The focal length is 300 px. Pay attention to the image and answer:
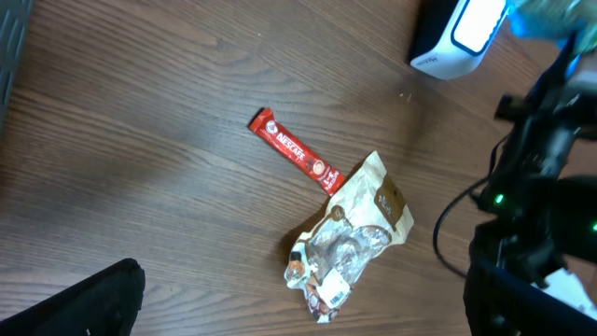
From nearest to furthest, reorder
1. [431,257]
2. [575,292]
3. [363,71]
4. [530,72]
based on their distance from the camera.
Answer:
[575,292]
[363,71]
[431,257]
[530,72]

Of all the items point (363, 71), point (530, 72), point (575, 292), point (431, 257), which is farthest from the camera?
point (530, 72)

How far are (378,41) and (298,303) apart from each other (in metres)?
0.391

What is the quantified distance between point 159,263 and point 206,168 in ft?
0.393

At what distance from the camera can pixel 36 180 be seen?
28.2 cm

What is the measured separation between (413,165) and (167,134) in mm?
369

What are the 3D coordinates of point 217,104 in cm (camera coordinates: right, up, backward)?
(-9.3, 7.3, -34.6)

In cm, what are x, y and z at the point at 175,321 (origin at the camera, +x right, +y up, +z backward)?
(-14.7, -18.2, -35.8)

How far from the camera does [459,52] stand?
41.2 centimetres

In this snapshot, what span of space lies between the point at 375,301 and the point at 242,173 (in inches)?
12.39

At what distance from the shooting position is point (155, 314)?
346 millimetres

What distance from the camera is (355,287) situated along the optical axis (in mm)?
473

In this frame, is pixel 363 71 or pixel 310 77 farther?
pixel 363 71

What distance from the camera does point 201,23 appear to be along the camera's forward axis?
0.328 metres

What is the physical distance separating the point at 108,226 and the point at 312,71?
295 mm

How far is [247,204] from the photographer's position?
377 millimetres

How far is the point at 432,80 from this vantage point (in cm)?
48.7

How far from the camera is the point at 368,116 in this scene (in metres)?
0.441

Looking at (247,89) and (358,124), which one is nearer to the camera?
(247,89)

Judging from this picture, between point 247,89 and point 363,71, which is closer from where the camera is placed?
point 247,89

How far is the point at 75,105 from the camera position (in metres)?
0.288

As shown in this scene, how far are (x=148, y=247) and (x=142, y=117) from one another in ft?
0.468

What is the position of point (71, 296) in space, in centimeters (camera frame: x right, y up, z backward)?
(-5.3, -3.0, -7.0)
